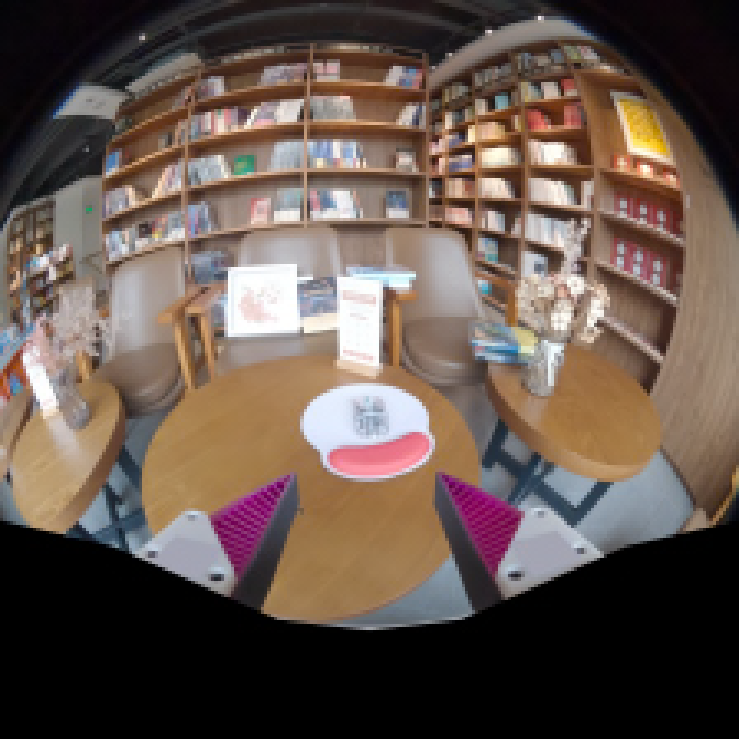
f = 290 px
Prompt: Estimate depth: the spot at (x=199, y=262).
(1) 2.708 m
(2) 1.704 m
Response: (2)

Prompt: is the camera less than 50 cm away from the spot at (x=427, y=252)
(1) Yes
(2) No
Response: (2)

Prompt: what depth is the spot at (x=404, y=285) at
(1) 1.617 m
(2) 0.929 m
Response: (2)

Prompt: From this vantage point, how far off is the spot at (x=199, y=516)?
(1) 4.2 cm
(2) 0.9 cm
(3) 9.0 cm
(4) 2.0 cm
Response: (3)

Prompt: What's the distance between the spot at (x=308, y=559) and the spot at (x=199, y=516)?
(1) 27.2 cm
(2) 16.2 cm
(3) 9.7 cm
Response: (1)

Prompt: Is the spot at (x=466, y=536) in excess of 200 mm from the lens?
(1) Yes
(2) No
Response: (2)

